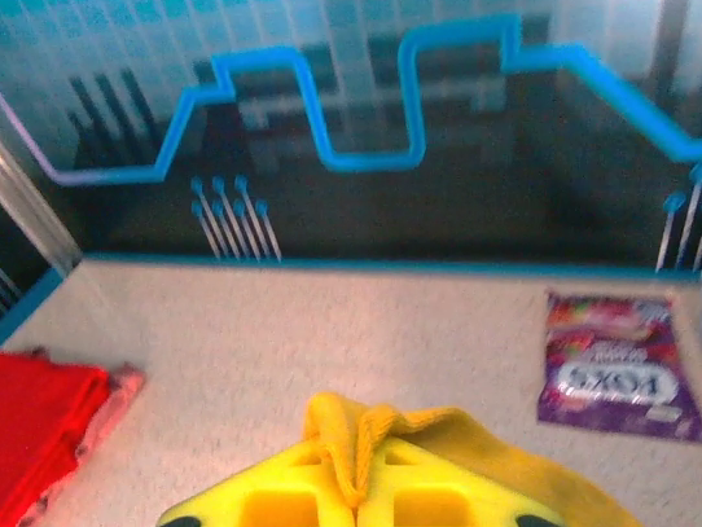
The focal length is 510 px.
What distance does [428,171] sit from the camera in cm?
59.8

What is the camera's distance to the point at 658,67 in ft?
1.500

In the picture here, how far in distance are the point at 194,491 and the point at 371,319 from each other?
27.1 centimetres

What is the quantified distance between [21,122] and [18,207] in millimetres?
153

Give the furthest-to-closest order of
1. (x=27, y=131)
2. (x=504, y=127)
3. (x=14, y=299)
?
(x=14, y=299) > (x=27, y=131) > (x=504, y=127)

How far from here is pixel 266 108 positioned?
603 millimetres

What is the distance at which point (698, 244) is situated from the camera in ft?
1.835

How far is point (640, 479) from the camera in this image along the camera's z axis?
41.7cm

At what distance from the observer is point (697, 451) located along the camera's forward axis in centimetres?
42.5

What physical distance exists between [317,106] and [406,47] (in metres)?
0.124

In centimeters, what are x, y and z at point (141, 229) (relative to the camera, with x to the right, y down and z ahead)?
(-33.9, -5.5, 82.0)

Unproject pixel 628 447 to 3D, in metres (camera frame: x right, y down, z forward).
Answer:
(0.244, 0.161, 0.439)

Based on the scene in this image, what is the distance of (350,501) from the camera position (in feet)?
0.218

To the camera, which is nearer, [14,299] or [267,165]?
[267,165]

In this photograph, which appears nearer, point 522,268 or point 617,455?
point 617,455

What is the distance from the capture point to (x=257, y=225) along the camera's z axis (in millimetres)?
740

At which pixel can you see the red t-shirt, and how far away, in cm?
(4, 443), 53.1 cm

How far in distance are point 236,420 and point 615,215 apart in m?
0.479
